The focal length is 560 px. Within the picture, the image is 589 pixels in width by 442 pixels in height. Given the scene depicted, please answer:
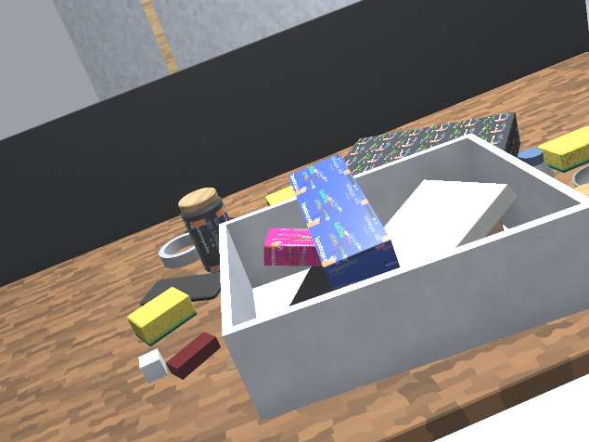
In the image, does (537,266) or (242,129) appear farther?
(242,129)

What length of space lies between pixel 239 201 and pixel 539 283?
767 mm

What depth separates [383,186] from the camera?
2.782 feet

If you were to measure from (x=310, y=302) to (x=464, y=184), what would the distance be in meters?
0.273

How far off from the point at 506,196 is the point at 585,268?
0.362 feet

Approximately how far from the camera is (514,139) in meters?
0.994

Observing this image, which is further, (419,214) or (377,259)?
(419,214)

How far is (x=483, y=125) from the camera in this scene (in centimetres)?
101.8

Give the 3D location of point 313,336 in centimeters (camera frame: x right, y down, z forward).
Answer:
(1.9, 12.0, 58.7)

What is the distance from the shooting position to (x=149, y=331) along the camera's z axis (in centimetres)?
82.5

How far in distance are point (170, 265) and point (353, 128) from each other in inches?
21.95

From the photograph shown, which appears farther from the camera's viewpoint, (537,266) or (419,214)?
(419,214)

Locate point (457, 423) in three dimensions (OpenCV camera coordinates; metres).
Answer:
(0.161, 0.200, 0.562)

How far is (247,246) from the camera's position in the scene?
855mm

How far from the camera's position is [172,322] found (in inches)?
33.36

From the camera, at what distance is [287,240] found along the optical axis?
759mm

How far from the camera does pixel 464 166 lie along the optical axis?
85.4cm
